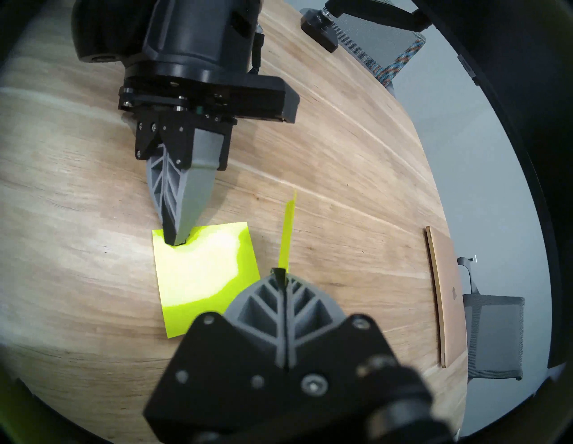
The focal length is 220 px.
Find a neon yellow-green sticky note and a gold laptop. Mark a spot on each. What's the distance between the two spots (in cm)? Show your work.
Neon yellow-green sticky note: pixel (202, 273), depth ~ 16.5 cm
Gold laptop: pixel (444, 262), depth ~ 46.3 cm
Offset across the image ~ 44.3 cm
Depth offset = 46.3 - 16.5 = 29.8 cm
Total distance = sqrt(offset across the image**2 + depth offset**2) = sqrt(44.3**2 + 29.8**2) = 53.4 cm
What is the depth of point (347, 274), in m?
0.268
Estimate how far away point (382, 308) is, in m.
0.291
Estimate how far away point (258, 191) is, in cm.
22.3
